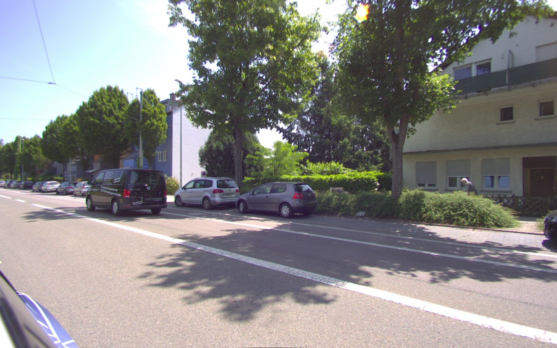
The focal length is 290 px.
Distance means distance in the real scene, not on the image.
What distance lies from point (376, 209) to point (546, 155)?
982 cm

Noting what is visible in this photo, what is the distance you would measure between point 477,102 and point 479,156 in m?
2.95

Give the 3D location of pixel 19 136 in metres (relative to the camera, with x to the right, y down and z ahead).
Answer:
(-61.08, -8.55, 69.43)

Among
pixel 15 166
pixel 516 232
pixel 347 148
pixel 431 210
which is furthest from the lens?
pixel 15 166

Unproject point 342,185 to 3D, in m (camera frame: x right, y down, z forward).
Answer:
(4.11, 0.71, 17.41)

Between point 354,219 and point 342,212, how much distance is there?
115cm

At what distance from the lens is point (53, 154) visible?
50391 millimetres

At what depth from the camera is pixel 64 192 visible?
33.3 m

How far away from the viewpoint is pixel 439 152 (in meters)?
17.3

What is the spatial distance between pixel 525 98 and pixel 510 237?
35.4 ft

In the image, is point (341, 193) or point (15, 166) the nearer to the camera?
point (341, 193)

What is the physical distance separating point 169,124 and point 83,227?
26.9 m

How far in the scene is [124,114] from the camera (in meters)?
37.4

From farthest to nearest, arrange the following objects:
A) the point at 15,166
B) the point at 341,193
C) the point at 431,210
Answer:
the point at 15,166 > the point at 341,193 > the point at 431,210

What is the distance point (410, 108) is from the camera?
11043mm

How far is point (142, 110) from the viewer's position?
30218mm

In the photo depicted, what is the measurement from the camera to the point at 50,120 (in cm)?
5179

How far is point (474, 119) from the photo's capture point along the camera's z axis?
1639cm

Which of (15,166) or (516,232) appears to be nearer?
(516,232)

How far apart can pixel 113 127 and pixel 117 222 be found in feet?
104

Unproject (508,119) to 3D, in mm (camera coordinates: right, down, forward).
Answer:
(14031, -3115, 17322)

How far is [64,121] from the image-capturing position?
52.2 meters

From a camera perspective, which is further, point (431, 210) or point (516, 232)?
point (431, 210)
